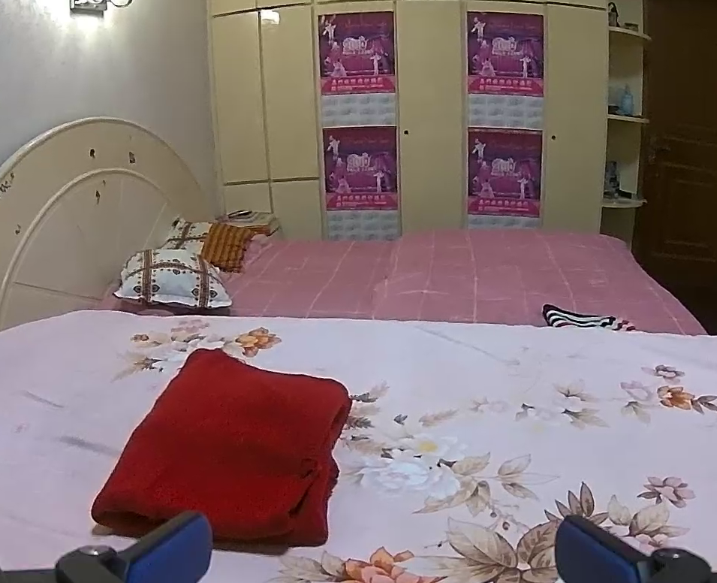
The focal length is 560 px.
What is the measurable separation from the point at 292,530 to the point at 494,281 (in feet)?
4.553

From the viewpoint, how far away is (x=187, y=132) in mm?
2621

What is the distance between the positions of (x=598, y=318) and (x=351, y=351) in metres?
0.907

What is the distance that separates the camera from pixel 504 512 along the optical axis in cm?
47.1

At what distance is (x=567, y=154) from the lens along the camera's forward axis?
272.9 cm

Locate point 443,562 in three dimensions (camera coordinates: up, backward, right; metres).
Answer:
(-0.224, -0.423, 0.070)

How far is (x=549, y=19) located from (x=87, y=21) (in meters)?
2.096

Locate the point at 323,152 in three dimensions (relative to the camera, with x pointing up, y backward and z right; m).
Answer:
(0.741, -2.911, -0.190)

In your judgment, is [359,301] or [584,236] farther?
[584,236]

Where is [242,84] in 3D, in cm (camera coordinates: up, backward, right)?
(113.0, -283.0, -62.0)

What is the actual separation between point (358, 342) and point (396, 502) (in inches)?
13.59

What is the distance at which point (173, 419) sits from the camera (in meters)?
0.550

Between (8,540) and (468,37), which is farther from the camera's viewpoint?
(468,37)

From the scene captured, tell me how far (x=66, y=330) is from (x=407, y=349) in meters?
0.609

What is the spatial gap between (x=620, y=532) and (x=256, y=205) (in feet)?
9.280

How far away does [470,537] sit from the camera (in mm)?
448

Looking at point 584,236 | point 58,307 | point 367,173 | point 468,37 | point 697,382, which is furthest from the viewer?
point 367,173

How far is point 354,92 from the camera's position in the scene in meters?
2.778

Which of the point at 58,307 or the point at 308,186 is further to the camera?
the point at 308,186

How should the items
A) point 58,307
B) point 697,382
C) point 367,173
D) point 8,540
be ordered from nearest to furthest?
1. point 8,540
2. point 697,382
3. point 58,307
4. point 367,173

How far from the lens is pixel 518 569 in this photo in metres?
0.406

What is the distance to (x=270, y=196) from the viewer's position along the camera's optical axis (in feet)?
9.921

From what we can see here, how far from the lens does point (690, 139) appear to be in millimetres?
2940
